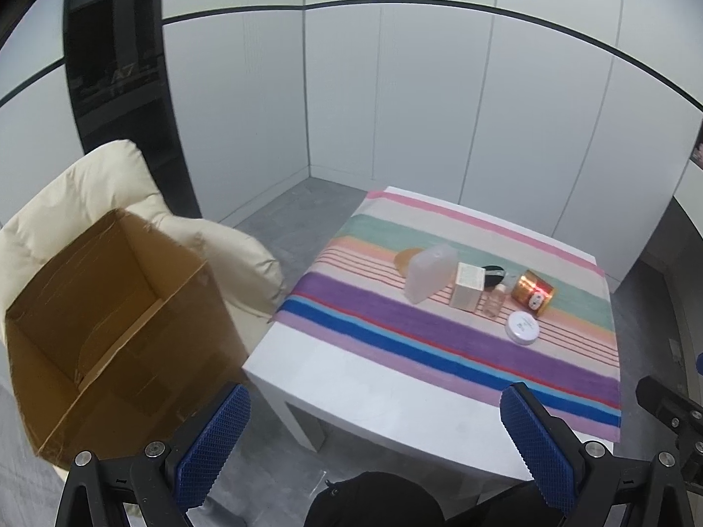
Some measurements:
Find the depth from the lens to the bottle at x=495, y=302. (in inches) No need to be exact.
Approximately 18 inches.

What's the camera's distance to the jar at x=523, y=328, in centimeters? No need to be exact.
42 centimeters or so.

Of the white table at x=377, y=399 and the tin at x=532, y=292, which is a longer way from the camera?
The tin lies farther out.

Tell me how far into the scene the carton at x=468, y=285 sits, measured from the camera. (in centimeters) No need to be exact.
Approximately 42 centimeters.

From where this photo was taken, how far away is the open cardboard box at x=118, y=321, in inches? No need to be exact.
Depth: 16 inches.

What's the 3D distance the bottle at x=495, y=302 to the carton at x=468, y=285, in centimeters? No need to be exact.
Close to 7 centimeters.

